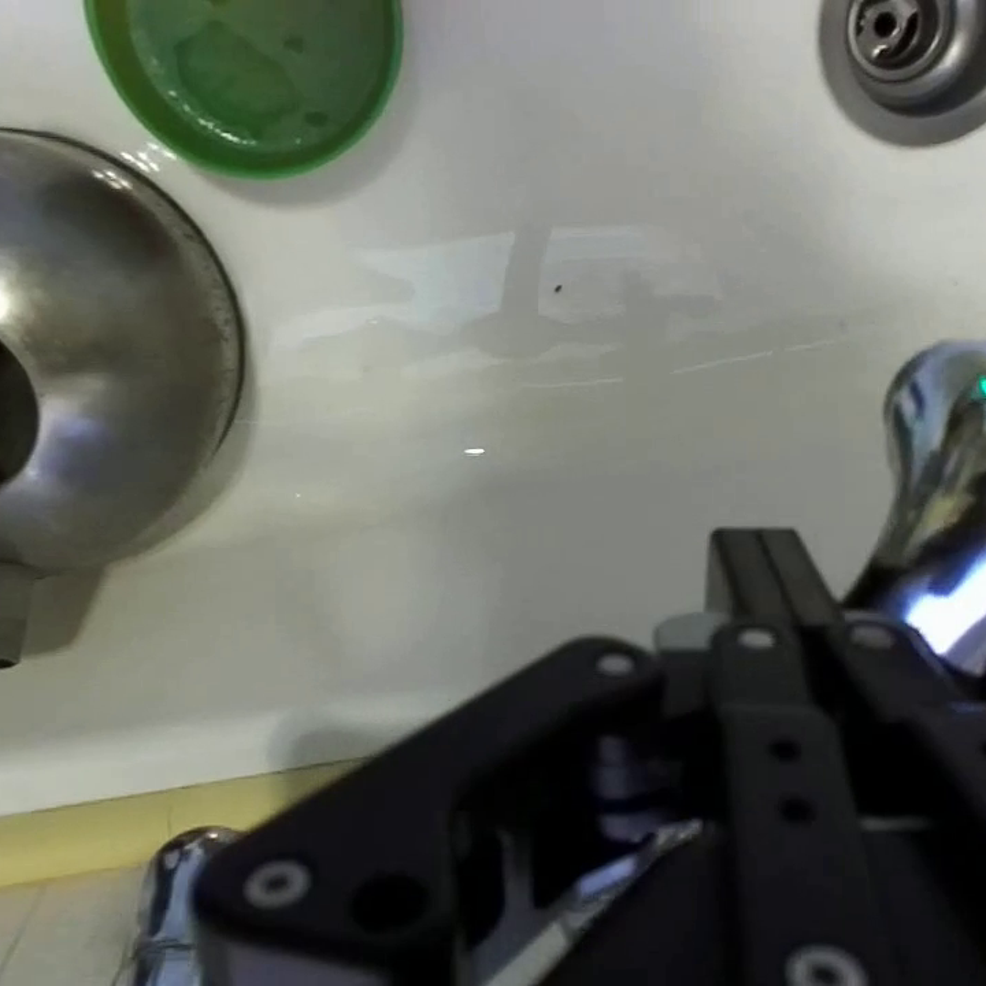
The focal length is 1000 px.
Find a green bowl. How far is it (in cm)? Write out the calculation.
Position in the image: (252, 80)
Edges: (117, 89), (392, 89)
Size in the image = 392 − 117 = 275 px
Actual size ≈ 10.8 cm
Distance = focal length × actual size / size in the image = 1000 × 10.8 / 275 = 39.3 cm
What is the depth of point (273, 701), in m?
0.415
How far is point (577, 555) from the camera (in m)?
0.553
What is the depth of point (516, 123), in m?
0.463
